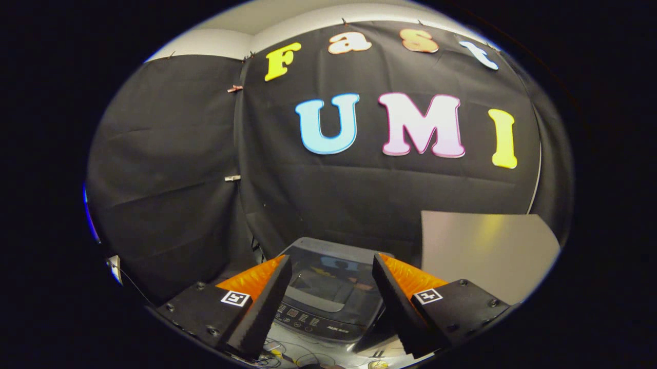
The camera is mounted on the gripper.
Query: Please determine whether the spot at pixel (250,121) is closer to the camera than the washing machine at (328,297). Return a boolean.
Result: False
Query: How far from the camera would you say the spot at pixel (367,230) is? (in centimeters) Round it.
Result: Roughly 82 centimeters.
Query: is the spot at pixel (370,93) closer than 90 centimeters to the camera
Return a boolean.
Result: True
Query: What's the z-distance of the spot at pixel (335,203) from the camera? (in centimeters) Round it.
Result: Roughly 84 centimeters.
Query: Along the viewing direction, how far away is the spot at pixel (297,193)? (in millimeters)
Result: Roughly 918 millimeters.
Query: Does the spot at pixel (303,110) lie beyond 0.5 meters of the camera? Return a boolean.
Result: True
